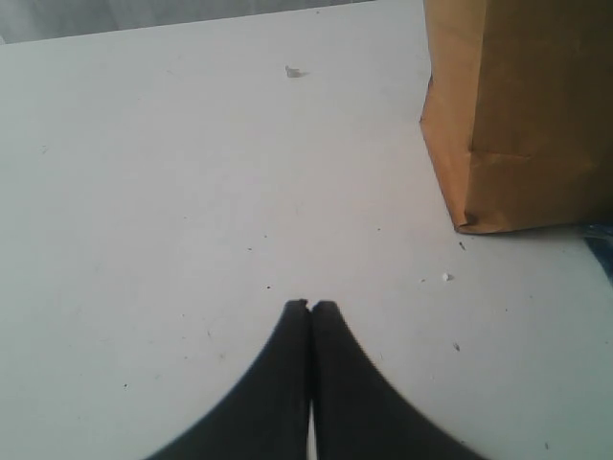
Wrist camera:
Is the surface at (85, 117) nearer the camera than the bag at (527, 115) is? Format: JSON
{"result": false}

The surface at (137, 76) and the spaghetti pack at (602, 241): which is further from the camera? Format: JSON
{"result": "surface at (137, 76)"}

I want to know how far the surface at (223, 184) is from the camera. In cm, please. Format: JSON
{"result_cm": 39.2}

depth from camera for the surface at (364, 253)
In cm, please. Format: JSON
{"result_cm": 31.8}

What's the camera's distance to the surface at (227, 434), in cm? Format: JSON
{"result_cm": 6.4}

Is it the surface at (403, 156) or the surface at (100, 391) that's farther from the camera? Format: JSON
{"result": "surface at (403, 156)"}

